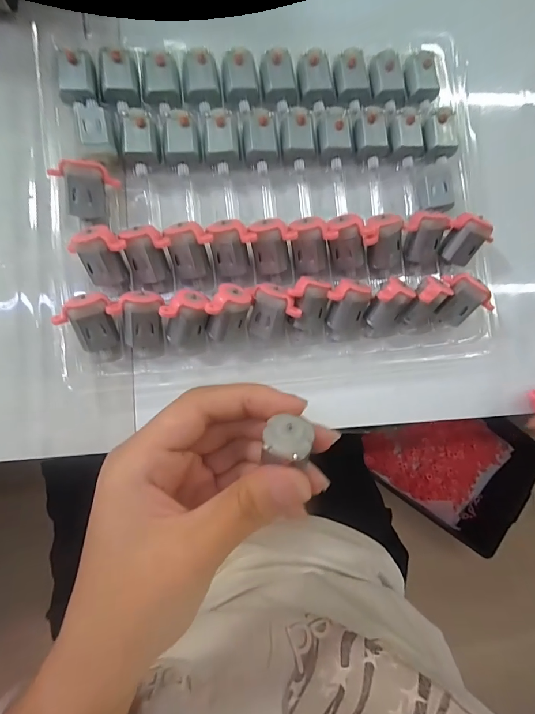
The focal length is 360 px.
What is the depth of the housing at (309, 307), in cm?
19.9
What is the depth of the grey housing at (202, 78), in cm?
20.4
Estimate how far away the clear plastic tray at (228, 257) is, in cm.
20.3
